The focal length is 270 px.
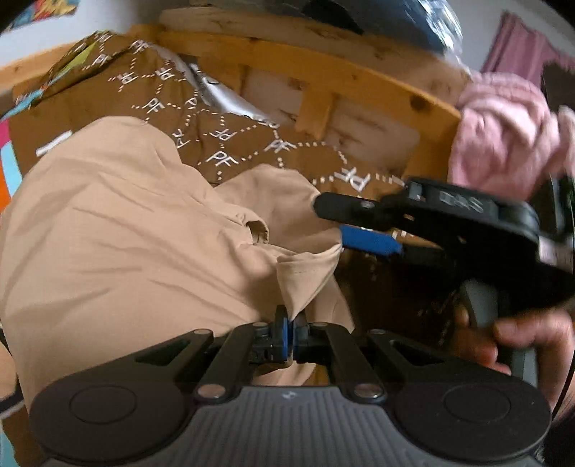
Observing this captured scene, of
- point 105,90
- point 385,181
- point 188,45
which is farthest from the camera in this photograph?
point 188,45

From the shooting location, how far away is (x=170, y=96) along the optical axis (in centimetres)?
35.4

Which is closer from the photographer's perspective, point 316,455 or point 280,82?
point 316,455

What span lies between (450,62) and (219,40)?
1.382 feet

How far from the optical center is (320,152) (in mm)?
296

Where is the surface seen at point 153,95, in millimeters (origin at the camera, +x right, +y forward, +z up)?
(-227, 346, 255)

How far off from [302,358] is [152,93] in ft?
1.49

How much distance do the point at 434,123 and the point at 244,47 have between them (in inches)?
13.96

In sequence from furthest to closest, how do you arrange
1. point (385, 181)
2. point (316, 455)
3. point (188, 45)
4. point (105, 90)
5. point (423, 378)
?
point (188, 45) → point (105, 90) → point (385, 181) → point (423, 378) → point (316, 455)

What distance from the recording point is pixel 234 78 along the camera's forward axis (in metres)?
0.43

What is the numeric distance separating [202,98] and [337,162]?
0.885 feet

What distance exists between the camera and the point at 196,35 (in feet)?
1.35

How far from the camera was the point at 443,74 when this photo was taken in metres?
0.28

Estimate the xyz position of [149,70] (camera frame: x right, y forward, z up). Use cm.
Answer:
(-25.1, 34.7, 31.8)

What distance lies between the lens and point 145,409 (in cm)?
4.7

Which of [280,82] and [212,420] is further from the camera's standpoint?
[280,82]

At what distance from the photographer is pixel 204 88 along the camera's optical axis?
1.299 ft

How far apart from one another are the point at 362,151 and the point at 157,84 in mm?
374

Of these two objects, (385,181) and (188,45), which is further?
(188,45)

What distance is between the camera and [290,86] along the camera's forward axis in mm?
409

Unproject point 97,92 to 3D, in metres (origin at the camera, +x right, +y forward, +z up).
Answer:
(-0.343, 0.319, 0.277)

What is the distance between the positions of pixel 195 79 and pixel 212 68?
6.9 cm

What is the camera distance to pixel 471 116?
0.28m
